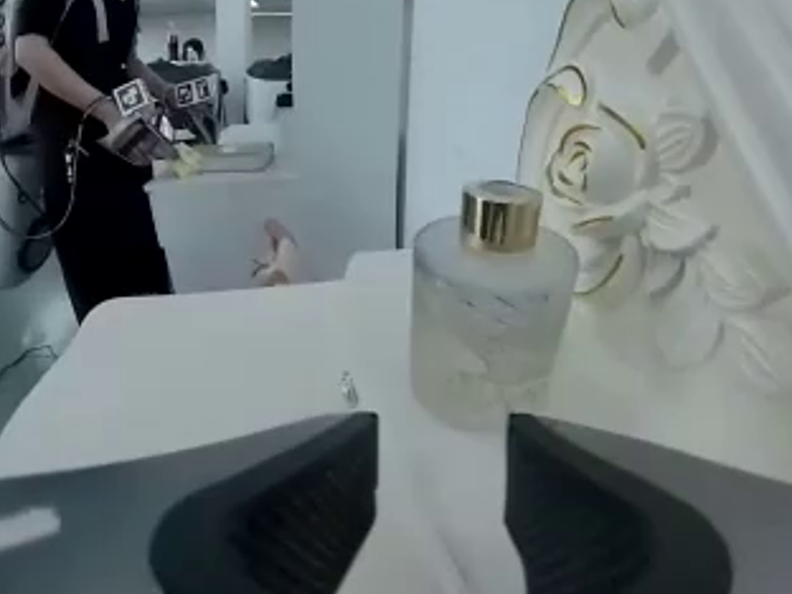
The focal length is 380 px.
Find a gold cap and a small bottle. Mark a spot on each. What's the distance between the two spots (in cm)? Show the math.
Gold cap: at (501, 211), depth ~ 15.2 cm
Small bottle: at (493, 280), depth ~ 15.1 cm
Offset across the image ~ 2.7 cm
Depth offset = 15.2 - 15.1 = 0.1 cm
Distance = sqrt(offset across the image**2 + depth offset**2) = sqrt(2.7**2 + 0.1**2) = 2.7 cm
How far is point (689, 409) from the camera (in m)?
0.167
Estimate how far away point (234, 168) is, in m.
0.942
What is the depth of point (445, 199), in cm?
67.9
